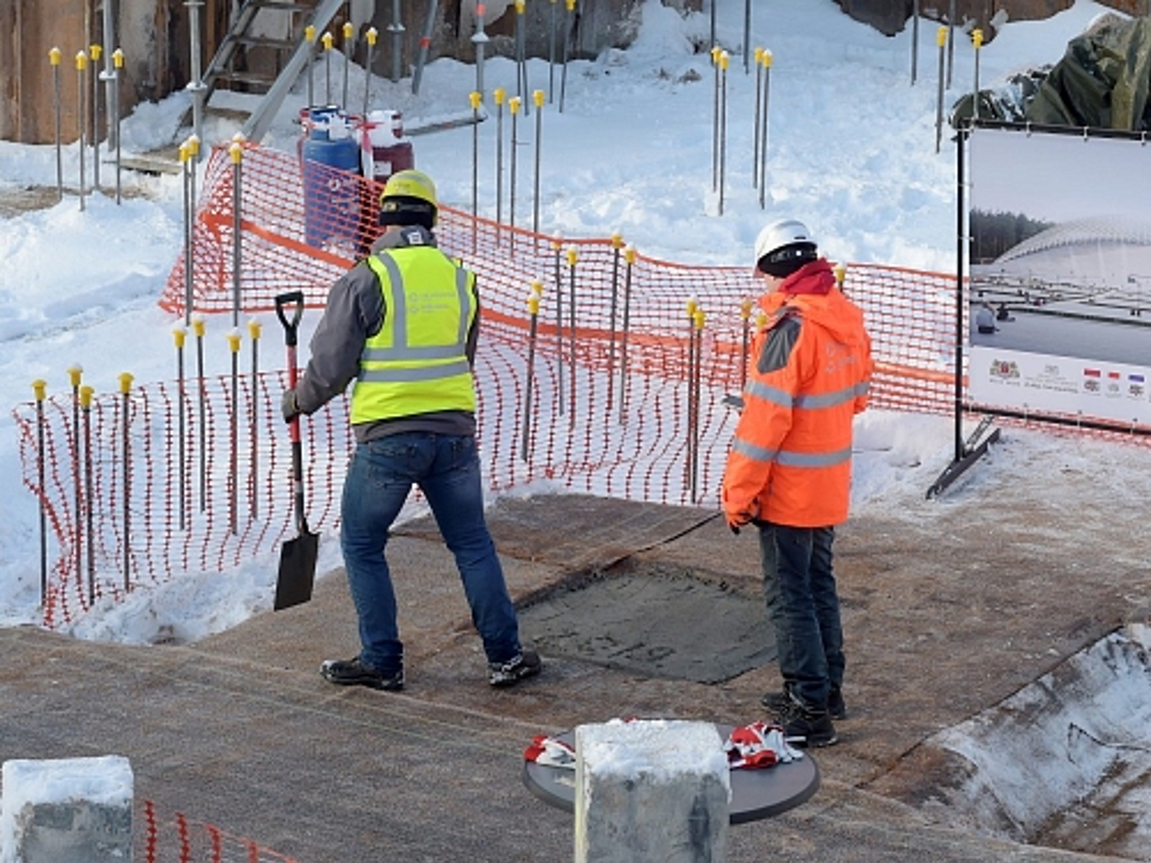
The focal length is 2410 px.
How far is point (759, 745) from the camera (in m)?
6.945
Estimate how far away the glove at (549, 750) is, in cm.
664.8
